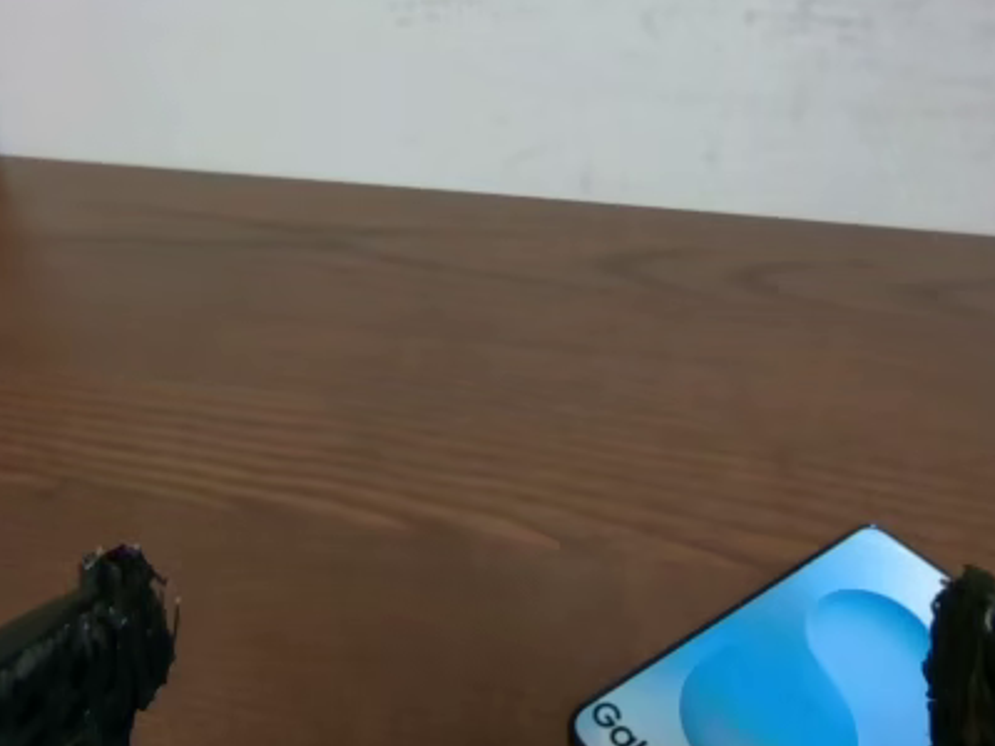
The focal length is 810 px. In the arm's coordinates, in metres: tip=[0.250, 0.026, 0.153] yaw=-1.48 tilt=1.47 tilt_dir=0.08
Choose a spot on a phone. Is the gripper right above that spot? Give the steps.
Phone: pixel (779, 702)
Spot straight below the gripper: below the image
Offset right in the image ≈ 0.083 m
Offset up in the image ≈ 0.100 m
Image right, in the arm's axes = (cos(yaw), sin(yaw)) = (cos(-1.48), sin(-1.48)) = (0.091, -0.996)
Image up, in the arm's axes = (-sin(yaw), cos(yaw)) = (0.996, 0.091)
Move = offset right · image right + offset up · image up = 0.083 · (0.091, -0.996) + 0.100 · (0.996, 0.091) = (0.107, -0.074) m
New position = tip + move = (0.250, 0.026) + (0.107, -0.074) = (0.357, -0.048) m
Length of the move = √(0.107² + (-0.074)²) = 0.130 m
Lined up (within 0.02 m)? 0.130 ≥ 0.02, so no
